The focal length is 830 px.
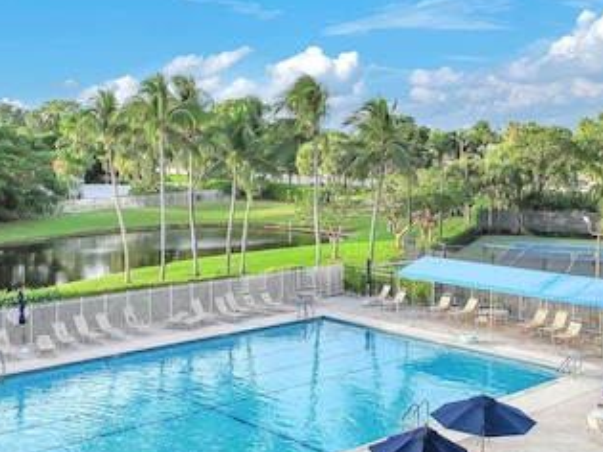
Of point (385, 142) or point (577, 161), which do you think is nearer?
point (385, 142)

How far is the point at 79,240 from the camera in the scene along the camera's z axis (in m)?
57.5

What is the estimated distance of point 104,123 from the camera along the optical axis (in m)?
33.2

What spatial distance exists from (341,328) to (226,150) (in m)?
11.9

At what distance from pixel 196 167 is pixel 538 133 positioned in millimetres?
31346

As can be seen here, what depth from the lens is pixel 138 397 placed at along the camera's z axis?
19.7 metres

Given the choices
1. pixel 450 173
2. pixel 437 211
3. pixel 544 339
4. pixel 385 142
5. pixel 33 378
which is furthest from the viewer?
pixel 450 173

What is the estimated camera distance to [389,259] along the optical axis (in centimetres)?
4238

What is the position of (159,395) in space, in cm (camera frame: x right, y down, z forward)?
(-345, 411, 1993)

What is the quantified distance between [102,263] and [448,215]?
21.5 meters

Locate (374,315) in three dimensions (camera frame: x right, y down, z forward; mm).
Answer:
(2433, 3015, 28454)

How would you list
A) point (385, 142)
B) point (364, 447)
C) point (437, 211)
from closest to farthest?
point (364, 447), point (385, 142), point (437, 211)

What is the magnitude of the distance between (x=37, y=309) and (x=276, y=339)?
7363 mm

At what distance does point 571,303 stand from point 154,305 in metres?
12.7

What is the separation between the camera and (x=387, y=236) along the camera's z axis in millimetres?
59783

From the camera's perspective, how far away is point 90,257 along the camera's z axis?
49.4 meters

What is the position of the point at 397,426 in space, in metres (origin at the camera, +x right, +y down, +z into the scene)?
(2.06, 4.35, 18.34)

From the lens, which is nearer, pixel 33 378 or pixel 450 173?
pixel 33 378

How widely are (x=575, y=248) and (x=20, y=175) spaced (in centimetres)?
3810

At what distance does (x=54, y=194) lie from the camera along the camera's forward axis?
208 ft

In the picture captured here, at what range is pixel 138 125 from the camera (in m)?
33.1

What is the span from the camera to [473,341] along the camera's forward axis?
24.9 m

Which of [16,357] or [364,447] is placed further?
[16,357]
